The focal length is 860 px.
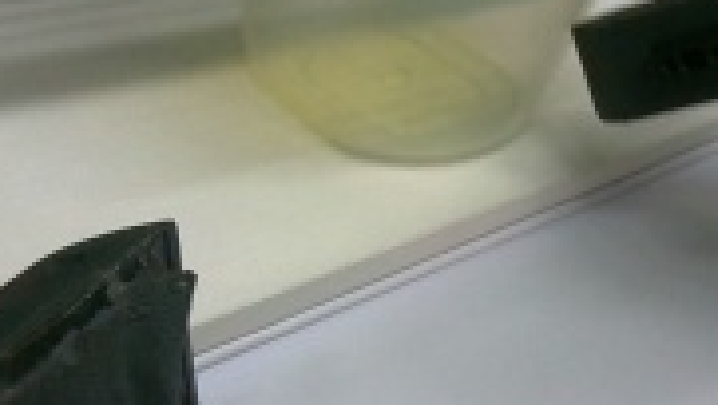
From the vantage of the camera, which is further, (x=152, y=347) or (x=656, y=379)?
(x=656, y=379)

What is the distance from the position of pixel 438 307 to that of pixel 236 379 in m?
0.05

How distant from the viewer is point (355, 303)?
0.20 m

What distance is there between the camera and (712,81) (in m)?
0.17

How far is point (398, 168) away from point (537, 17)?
0.167ft

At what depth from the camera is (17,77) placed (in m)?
0.22

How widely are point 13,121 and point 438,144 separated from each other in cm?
9.5

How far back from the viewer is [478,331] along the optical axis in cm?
19.6

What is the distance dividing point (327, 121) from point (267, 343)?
0.06 meters

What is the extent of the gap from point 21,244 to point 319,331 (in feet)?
0.20

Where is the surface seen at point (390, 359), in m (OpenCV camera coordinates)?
(0.007, 0.034, 0.187)

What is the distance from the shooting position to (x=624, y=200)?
9.46 inches

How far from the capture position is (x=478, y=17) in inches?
7.32

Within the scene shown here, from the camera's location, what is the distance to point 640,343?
0.649ft

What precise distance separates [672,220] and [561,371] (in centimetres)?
7.2

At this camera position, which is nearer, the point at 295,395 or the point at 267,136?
the point at 295,395

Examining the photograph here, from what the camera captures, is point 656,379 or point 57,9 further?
point 57,9

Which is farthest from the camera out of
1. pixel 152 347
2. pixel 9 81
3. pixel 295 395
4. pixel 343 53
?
pixel 9 81

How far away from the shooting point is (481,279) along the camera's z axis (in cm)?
20.9

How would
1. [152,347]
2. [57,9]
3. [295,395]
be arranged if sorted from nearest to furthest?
[152,347], [295,395], [57,9]

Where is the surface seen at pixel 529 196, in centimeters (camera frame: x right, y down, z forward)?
(4.4, -0.2, 21.6)

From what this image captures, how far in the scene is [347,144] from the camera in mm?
216

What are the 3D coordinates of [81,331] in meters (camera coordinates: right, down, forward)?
(-0.021, 0.010, 0.073)
